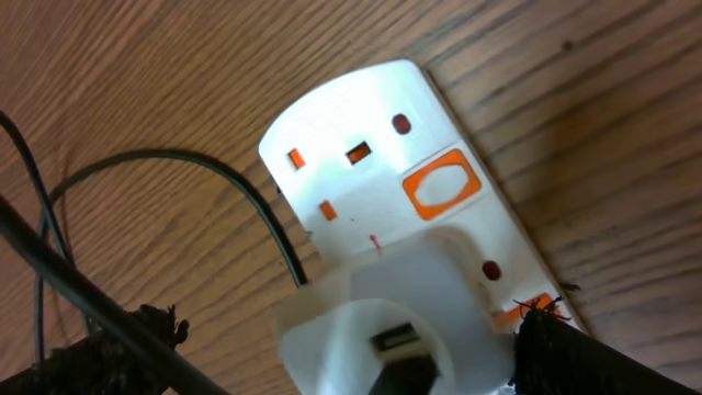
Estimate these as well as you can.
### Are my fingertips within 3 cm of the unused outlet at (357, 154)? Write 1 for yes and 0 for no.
0

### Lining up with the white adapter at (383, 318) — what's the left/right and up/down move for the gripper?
0.9 cm right, 0.5 cm up

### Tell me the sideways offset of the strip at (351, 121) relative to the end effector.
0.1 cm right

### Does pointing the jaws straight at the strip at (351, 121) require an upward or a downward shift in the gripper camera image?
Up

